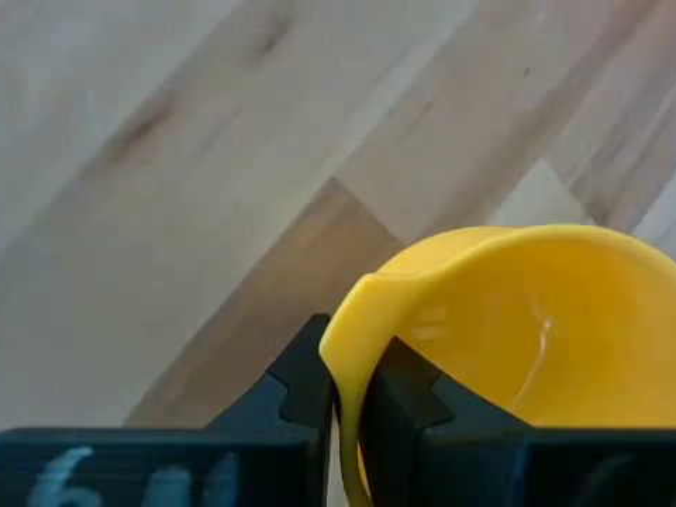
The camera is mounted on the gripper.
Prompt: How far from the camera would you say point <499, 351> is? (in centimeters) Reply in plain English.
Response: The camera sees point <499, 351> at a depth of 11.9 cm.

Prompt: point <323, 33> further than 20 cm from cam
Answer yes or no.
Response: No.

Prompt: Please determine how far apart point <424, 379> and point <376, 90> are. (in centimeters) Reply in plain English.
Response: The actual distance between point <424, 379> and point <376, 90> is close to 7.7 cm.

